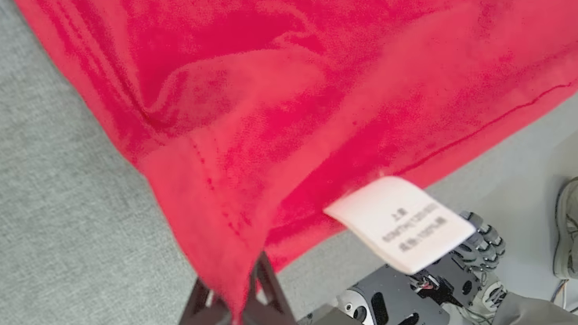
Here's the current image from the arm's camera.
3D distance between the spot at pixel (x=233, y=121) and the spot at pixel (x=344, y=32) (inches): 3.0
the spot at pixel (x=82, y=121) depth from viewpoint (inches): 5.0
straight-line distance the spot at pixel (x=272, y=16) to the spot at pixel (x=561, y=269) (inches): 45.5
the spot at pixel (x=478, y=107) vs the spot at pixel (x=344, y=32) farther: spot at pixel (x=478, y=107)
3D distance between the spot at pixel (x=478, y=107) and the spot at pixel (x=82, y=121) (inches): 7.6
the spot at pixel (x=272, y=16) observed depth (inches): 6.5
